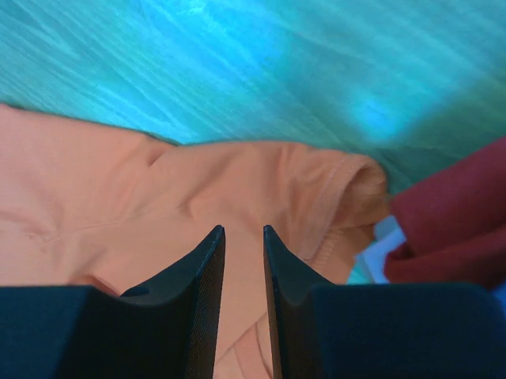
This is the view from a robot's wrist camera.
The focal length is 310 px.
Q: Direction check: does moving the fabric at (451,215) to the cloth at (104,205) mean going left or right in the image?
A: Left
Q: Is the fabric at (451,215) at a smaller or larger distance from the camera than the cloth at (104,205)? Say closer or farther.
A: Closer
